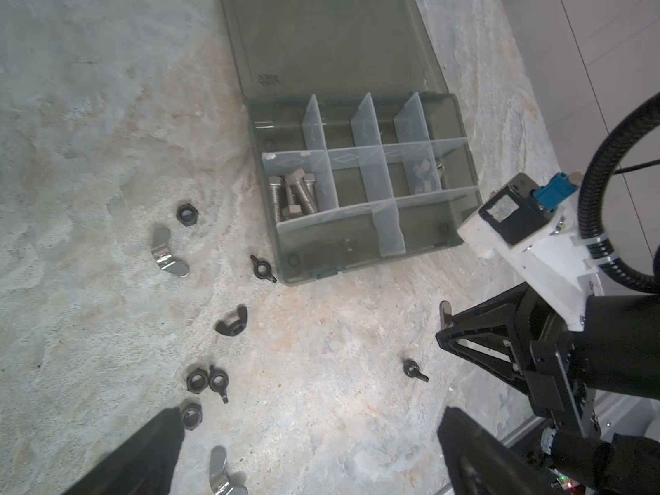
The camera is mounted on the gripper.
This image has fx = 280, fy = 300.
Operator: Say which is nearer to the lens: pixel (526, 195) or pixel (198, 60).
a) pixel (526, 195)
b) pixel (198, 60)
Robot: a
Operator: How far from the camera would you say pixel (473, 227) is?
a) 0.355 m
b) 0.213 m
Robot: b
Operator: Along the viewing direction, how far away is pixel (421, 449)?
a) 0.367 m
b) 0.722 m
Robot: a
